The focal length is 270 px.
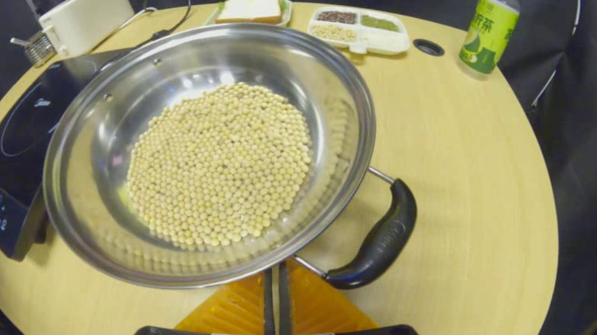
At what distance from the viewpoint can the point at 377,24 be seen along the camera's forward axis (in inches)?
15.21

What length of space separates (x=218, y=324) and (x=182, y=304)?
124mm

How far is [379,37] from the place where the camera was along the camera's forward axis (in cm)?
35.6

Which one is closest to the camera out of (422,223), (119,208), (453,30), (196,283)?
(196,283)

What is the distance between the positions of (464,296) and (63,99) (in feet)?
1.714

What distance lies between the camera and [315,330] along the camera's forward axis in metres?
0.083

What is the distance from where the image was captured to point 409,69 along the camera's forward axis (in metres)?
0.326

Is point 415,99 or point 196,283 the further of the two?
point 415,99

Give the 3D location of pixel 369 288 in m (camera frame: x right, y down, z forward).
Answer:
(0.057, 0.106, 0.179)

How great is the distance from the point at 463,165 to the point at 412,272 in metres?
0.134

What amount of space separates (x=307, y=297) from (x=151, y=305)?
15.6cm

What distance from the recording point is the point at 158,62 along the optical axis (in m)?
0.218

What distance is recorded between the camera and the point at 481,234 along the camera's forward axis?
193mm

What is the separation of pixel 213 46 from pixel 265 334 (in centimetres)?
26.0

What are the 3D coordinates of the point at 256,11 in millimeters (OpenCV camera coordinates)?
(-64, -305, 373)

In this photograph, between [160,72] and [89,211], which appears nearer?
[89,211]

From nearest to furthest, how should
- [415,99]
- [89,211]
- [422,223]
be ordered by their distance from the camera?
[89,211] → [422,223] → [415,99]

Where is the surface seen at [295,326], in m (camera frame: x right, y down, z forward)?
(0.001, 0.071, 0.086)

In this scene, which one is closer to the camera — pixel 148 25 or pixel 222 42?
pixel 222 42

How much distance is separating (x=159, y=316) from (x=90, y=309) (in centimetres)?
8.4

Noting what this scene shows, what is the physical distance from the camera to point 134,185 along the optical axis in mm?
196

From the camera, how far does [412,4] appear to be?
50.2cm

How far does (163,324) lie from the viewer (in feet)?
0.522
